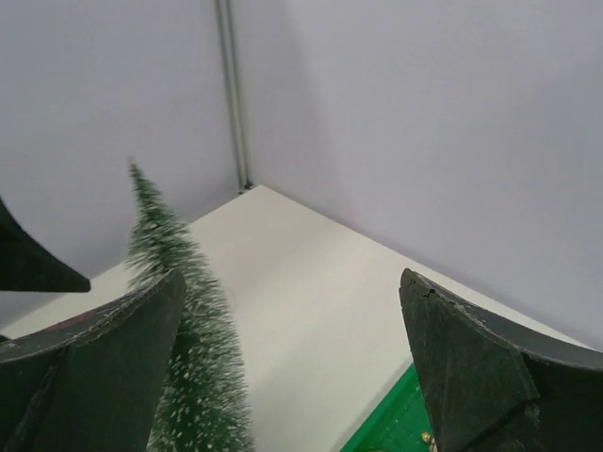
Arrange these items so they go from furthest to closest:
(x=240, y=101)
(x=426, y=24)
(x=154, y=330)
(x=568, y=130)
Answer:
(x=240, y=101) > (x=426, y=24) > (x=568, y=130) > (x=154, y=330)

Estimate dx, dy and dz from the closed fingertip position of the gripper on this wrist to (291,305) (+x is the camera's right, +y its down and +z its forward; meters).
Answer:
(-0.014, 0.121, 0.533)

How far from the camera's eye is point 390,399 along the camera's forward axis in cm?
48.2

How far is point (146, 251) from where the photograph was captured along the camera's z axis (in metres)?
0.29

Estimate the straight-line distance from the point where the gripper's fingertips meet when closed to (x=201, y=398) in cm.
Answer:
21.9

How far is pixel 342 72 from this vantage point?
685 millimetres

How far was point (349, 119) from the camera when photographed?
72.7 cm

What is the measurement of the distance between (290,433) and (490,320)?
489mm

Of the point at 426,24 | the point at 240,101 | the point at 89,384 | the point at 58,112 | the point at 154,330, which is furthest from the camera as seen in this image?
the point at 240,101

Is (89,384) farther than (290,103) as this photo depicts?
No

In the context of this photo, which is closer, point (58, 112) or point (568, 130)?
point (568, 130)

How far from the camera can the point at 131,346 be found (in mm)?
99

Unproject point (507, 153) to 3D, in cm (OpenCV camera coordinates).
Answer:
(31.6, -11.5, 56.1)

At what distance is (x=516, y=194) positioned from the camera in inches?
22.82

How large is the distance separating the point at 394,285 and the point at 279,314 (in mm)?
225

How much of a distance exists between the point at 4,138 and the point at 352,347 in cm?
66.7

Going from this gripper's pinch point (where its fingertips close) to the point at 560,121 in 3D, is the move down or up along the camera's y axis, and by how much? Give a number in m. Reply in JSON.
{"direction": "up", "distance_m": 0.166}

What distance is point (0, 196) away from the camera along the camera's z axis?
2.051 ft

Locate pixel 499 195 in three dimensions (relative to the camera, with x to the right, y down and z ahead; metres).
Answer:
(0.324, -0.055, 0.599)

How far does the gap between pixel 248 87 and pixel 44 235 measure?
0.54 meters

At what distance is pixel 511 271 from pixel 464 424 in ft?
2.13

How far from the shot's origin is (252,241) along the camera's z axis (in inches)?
32.52

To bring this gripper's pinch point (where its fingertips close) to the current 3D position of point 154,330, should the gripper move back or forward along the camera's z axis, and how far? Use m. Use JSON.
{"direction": "back", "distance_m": 0.033}

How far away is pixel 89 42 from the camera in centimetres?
63.1

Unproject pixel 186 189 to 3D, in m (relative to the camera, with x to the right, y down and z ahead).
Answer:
(-0.286, -0.098, 0.914)

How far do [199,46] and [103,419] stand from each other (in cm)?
84.3

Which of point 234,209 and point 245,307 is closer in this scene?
point 245,307
